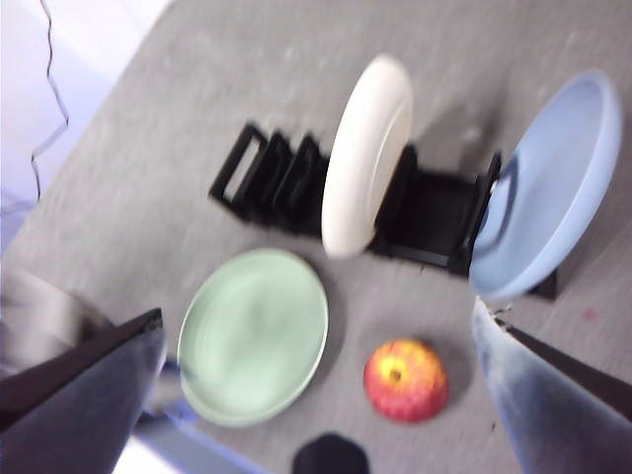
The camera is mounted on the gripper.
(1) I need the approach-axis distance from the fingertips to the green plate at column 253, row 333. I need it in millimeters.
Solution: Roughly 342 mm ahead of the tips.
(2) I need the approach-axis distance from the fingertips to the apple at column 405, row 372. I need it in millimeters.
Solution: Roughly 201 mm ahead of the tips.
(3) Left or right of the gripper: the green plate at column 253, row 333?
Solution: Left, that's it.
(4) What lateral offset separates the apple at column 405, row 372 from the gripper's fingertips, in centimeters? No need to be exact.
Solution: It's 7 cm to the right.
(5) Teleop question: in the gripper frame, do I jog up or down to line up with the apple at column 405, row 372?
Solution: It's down in the gripper's frame.
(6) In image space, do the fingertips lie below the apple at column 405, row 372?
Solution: No.
